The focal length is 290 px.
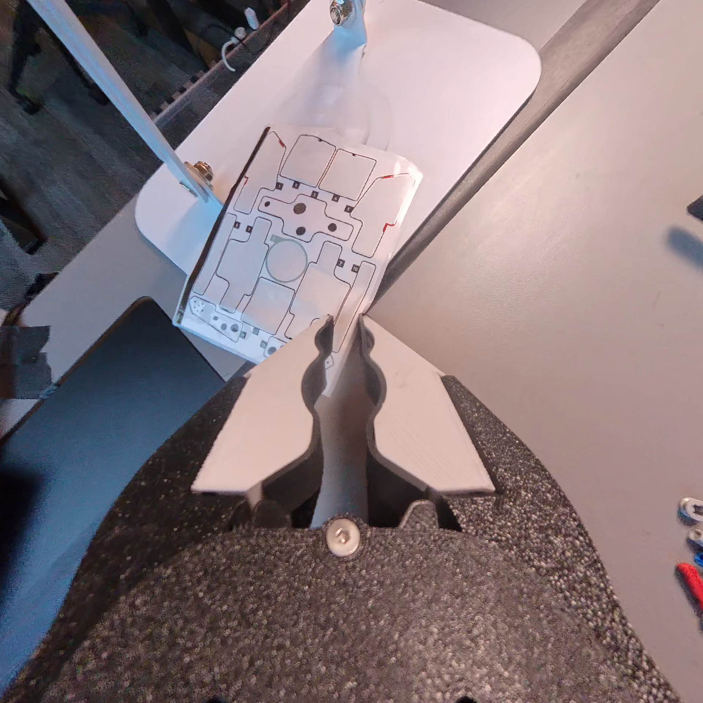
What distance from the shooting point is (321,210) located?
0.529 feet

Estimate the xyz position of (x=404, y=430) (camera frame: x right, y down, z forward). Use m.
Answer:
(0.014, 0.021, 0.078)

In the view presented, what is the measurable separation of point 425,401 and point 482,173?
143 millimetres

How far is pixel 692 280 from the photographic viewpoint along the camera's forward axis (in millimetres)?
132

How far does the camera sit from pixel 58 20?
0.08m

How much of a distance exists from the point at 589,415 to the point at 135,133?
172.3 centimetres

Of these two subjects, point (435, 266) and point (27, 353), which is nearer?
point (435, 266)

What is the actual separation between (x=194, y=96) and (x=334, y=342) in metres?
1.57

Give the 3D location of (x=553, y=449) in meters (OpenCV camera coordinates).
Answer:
(0.088, 0.043, 0.128)

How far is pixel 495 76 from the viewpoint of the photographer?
167 mm

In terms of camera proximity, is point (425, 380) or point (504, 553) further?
point (425, 380)

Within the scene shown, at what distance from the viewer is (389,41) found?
0.18 metres

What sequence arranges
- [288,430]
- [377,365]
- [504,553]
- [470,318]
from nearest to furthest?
1. [504,553]
2. [288,430]
3. [377,365]
4. [470,318]

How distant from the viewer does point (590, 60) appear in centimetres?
16.2

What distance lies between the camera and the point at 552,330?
138 millimetres

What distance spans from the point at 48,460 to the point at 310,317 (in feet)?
0.58

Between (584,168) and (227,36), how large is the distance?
1.73 m

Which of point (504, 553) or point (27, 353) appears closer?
point (504, 553)

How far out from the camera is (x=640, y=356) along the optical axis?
130 mm

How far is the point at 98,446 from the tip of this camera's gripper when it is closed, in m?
0.16

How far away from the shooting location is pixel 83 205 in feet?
3.86

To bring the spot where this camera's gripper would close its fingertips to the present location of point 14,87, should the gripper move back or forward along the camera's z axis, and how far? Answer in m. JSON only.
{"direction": "forward", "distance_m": 1.130}

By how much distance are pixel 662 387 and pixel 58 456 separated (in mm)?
311

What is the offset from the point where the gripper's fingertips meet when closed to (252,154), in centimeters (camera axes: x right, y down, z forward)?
(-5.9, -10.2, 2.2)

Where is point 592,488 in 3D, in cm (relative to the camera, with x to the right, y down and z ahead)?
(10.0, 5.7, 12.3)

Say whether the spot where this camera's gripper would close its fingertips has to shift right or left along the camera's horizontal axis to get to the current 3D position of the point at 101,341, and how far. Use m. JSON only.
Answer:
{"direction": "left", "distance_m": 0.156}

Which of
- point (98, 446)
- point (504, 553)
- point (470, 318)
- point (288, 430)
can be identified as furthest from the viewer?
point (98, 446)
